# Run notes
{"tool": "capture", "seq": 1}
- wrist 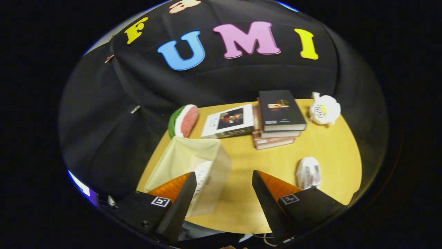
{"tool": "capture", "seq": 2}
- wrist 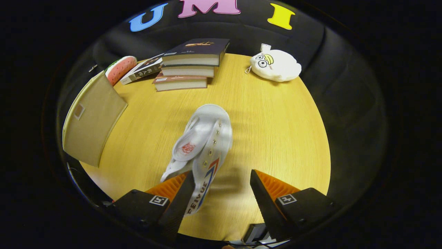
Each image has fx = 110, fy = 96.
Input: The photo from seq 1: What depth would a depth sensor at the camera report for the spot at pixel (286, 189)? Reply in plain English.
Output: I'd estimate 8.5 centimetres.
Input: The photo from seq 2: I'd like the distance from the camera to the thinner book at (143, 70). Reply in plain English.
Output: I'd estimate 28.7 centimetres.
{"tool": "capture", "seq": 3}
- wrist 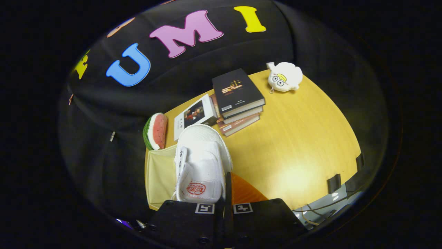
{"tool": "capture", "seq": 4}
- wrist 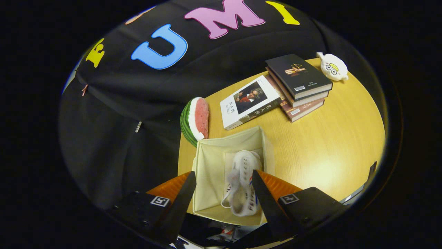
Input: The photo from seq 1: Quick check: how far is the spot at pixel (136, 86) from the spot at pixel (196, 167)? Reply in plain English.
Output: roughly 97.4 centimetres
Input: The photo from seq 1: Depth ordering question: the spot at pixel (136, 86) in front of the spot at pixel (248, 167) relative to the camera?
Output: No.
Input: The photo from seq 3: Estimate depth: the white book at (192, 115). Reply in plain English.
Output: The camera is 53.8 centimetres from the white book at (192, 115).
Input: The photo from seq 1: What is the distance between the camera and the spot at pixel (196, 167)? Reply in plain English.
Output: Roughly 46.3 centimetres from the viewpoint.
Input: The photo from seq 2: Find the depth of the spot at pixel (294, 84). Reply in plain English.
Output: Maybe 37.8 centimetres.
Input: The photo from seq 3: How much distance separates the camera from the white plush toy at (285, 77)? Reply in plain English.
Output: I'd estimate 41.5 centimetres.
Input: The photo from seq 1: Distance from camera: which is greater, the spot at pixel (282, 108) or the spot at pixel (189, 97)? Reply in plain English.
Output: The more distant is the spot at pixel (189, 97).
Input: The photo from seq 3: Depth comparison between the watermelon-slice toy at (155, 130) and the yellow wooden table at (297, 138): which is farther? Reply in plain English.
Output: The watermelon-slice toy is further.
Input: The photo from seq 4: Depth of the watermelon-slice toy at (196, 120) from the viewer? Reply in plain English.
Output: 50.4 centimetres from the camera.
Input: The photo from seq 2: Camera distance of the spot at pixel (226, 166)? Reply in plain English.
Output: It's 21.4 centimetres away.
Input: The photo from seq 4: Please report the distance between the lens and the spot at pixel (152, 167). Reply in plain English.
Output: It's about 76.7 centimetres away.
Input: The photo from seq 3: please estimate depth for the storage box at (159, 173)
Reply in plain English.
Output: Looks like 37.9 centimetres.
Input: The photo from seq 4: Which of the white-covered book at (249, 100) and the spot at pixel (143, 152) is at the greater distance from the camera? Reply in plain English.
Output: The spot at pixel (143, 152) is the more distant one.
